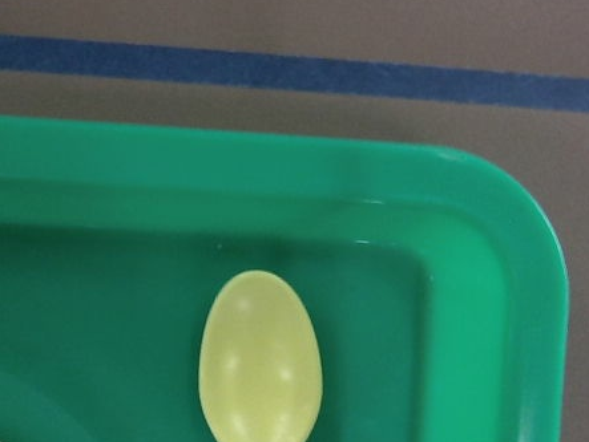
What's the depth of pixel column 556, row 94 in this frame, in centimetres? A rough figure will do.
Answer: 19
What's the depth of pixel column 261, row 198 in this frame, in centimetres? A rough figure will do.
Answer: 16
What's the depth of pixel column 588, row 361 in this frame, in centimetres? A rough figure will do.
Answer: 19
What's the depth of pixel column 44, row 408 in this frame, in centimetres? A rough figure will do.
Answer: 17
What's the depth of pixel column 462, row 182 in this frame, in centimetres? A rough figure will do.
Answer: 16
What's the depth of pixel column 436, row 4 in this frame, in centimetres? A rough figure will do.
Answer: 19
